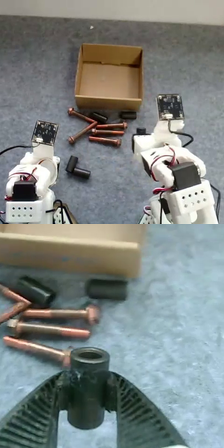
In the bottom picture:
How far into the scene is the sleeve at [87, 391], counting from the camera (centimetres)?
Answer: I'd say 11.4 centimetres.
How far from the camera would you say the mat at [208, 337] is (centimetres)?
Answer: 21.9 centimetres.
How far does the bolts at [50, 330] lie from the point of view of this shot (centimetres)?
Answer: Maybe 22.4 centimetres.
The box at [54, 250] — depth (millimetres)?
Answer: About 213 millimetres.
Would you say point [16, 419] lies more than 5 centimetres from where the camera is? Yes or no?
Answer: Yes.
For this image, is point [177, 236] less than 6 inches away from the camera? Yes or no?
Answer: No.
